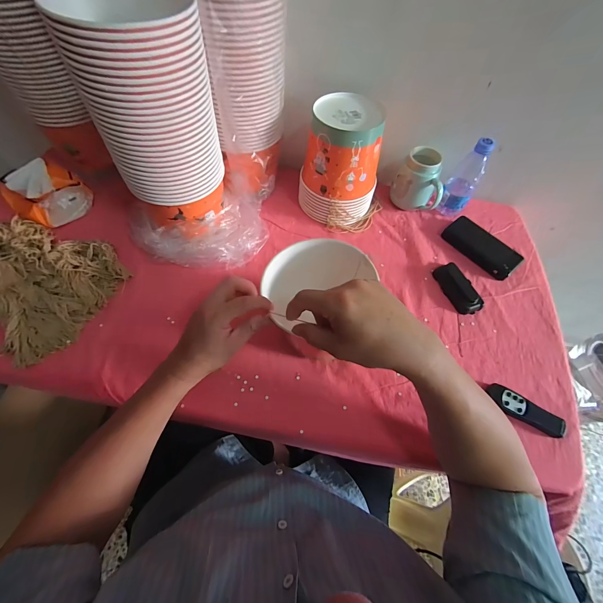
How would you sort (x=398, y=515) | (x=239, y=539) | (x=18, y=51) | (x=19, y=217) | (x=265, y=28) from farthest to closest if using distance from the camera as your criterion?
(x=398, y=515), (x=19, y=217), (x=18, y=51), (x=265, y=28), (x=239, y=539)

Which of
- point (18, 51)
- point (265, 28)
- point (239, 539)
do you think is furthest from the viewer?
point (18, 51)

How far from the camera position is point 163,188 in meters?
0.466

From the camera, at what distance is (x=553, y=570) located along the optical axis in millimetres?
267

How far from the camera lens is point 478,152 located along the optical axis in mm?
570

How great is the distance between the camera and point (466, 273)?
1.972 feet

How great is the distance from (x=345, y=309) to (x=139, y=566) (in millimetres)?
310

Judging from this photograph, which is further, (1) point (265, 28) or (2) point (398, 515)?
(2) point (398, 515)

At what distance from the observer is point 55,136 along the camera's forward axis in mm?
614

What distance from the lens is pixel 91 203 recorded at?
62.9 centimetres

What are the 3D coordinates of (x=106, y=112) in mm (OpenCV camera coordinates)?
(-258, -249, 384)

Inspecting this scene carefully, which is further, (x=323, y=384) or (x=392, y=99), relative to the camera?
(x=392, y=99)

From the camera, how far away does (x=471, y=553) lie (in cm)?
28.8

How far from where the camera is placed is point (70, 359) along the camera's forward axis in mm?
484

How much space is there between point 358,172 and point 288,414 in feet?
1.485

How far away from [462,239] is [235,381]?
55.0 centimetres

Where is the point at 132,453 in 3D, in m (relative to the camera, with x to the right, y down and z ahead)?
(-0.208, 0.187, 0.358)

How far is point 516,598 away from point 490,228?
0.653m

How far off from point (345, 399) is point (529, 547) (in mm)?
254

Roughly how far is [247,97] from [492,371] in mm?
605

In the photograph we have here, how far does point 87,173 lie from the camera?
0.692 m

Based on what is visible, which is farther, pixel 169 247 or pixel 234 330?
pixel 169 247

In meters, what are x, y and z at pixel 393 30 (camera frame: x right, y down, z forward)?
(0.166, -0.487, 0.524)
